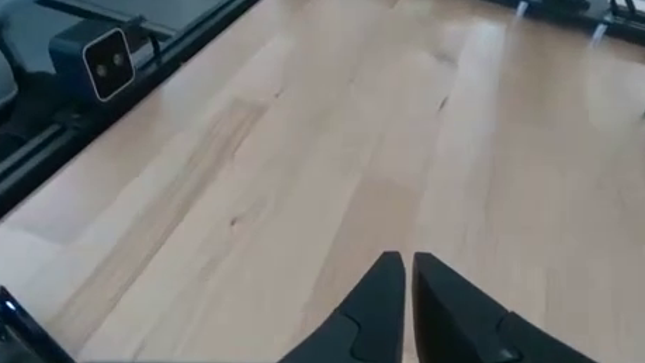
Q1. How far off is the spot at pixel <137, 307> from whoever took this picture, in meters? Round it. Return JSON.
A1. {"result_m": 0.27}

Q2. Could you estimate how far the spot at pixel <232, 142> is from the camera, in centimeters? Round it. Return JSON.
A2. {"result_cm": 37}

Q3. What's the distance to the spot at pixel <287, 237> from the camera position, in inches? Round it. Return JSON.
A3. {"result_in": 12}

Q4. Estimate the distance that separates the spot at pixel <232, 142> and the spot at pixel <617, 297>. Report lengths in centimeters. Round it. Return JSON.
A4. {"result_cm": 31}

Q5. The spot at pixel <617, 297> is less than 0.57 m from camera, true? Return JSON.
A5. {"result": true}

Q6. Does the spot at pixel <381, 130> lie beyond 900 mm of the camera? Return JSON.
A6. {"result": false}

